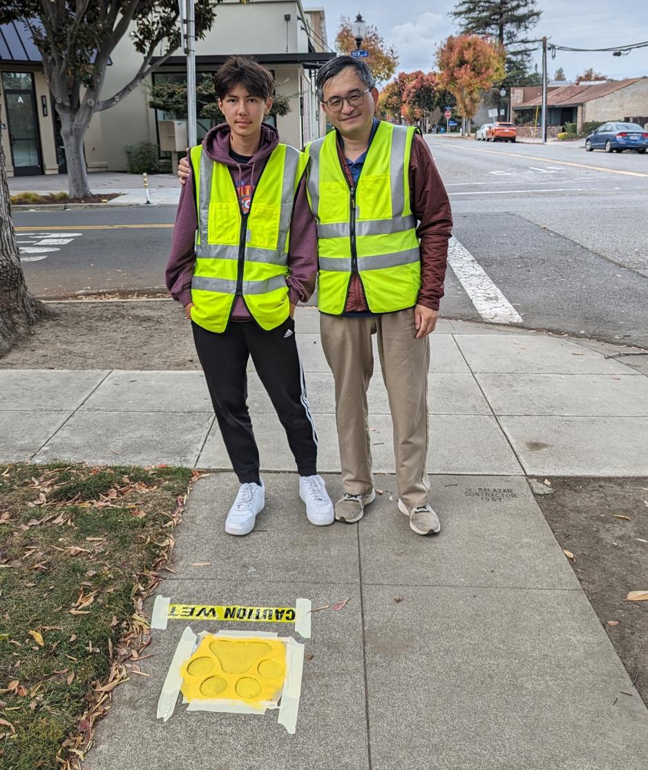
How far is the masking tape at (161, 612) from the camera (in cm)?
287.7
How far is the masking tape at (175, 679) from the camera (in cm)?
253.1
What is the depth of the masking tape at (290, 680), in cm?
249.2
